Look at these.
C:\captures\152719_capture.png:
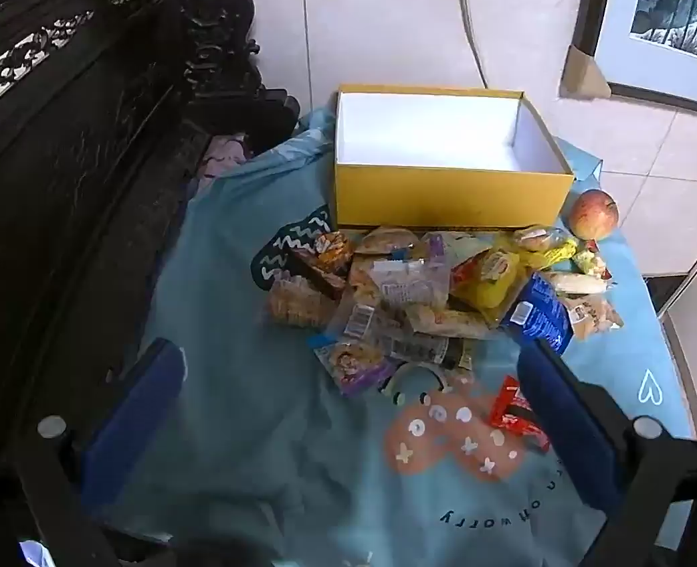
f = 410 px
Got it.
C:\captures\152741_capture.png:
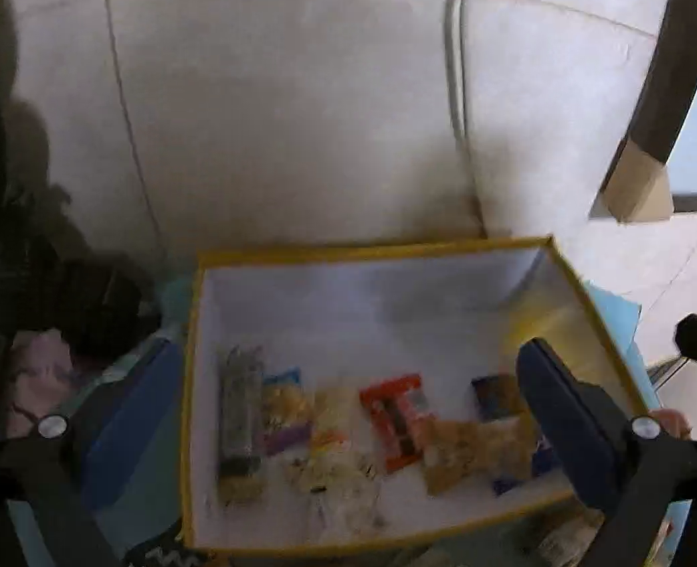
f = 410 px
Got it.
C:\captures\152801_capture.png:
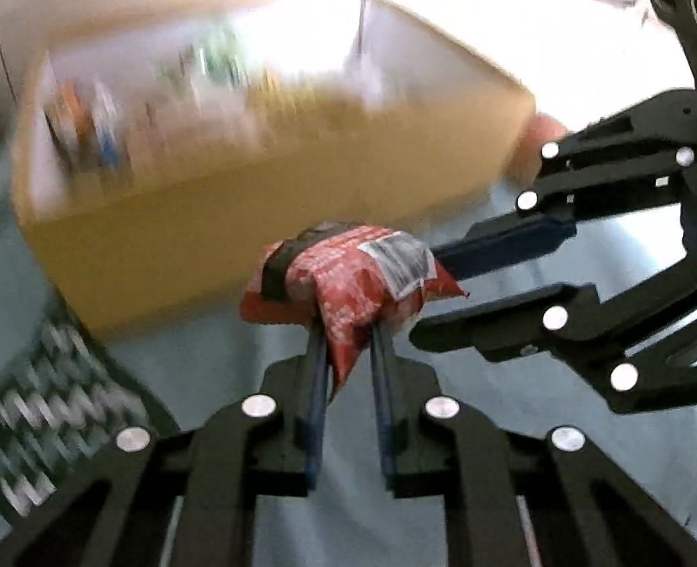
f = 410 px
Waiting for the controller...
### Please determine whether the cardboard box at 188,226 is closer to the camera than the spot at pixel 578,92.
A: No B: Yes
B

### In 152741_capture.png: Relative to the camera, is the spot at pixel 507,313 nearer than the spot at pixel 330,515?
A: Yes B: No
B

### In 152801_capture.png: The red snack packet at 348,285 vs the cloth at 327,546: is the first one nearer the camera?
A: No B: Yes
B

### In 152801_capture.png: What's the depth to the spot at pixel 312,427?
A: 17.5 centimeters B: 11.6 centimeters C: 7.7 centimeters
C

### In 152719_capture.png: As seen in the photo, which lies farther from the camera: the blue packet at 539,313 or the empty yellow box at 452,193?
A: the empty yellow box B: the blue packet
A

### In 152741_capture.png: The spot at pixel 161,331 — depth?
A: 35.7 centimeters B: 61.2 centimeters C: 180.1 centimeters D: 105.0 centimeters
A

